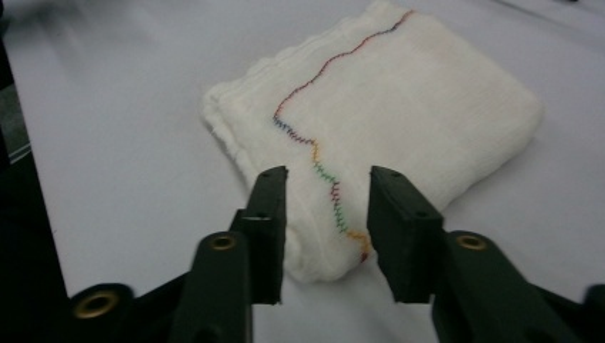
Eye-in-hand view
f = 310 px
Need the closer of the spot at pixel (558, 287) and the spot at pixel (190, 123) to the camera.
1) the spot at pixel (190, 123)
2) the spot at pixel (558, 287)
2

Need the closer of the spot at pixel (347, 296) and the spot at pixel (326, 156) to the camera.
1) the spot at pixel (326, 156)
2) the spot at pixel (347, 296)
2

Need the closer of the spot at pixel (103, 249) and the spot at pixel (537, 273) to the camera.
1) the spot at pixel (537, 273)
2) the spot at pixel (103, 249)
1

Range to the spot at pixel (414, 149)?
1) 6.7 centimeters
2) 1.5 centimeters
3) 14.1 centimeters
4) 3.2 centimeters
3

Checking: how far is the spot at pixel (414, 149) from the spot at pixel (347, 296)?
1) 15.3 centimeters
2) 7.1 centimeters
2

